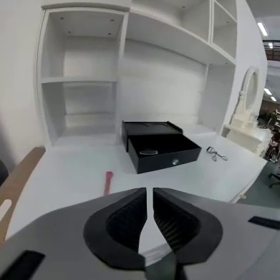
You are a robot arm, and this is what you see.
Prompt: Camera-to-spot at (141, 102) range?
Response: 63.3 centimetres

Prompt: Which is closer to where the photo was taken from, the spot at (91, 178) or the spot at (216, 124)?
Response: the spot at (91, 178)

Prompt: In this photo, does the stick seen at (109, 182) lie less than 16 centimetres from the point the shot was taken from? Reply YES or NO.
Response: NO

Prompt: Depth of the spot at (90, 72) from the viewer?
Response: 47.6 centimetres

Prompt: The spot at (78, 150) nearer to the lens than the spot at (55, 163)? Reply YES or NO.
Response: NO

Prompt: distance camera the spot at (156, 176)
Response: 29.2 centimetres

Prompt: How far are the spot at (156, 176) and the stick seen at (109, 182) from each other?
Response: 12.7 centimetres

